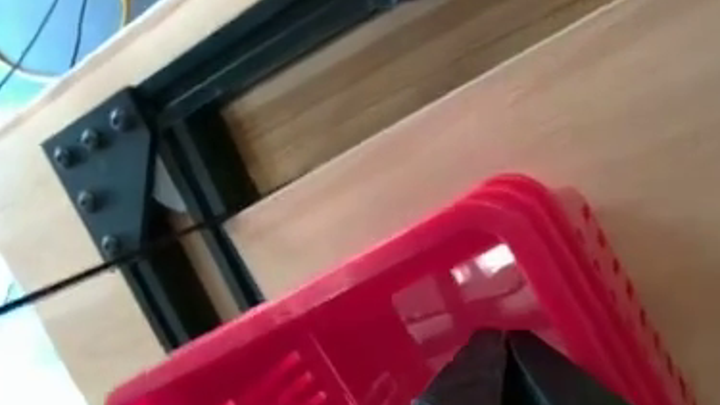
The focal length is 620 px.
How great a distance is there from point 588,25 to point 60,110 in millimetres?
229

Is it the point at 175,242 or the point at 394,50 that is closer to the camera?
the point at 394,50

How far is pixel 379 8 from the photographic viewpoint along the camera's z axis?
0.596 feet

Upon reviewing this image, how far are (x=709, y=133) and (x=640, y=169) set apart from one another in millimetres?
18

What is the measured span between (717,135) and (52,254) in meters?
0.303

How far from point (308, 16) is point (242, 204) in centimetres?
8.1

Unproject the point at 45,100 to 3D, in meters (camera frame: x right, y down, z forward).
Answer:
(-0.132, -0.043, 0.293)

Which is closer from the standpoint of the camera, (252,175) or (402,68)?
(402,68)

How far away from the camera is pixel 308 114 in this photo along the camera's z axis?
230 mm

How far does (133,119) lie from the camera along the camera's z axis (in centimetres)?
25.0

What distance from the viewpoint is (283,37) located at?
0.687ft

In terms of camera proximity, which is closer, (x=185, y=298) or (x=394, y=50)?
(x=394, y=50)

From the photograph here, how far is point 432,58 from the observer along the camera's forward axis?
0.646 feet

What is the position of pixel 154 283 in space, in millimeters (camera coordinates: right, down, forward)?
(-85, 35, 277)

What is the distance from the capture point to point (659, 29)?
0.135 m

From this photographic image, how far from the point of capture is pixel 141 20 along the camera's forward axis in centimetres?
24.9

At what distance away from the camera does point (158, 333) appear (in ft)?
0.930
